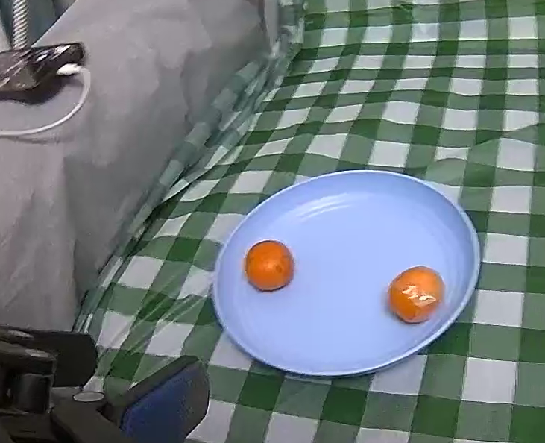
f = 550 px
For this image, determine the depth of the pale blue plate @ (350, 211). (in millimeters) 465
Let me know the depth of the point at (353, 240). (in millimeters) 443
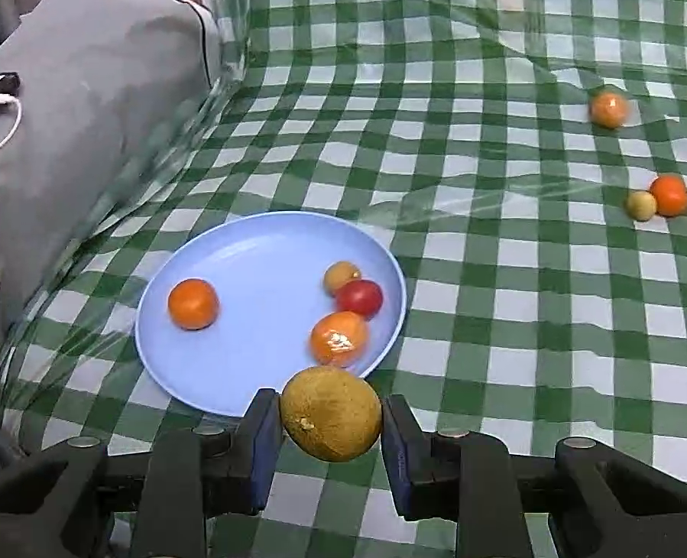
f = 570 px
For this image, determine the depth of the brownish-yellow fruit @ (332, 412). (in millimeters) 135
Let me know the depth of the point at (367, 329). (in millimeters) 383
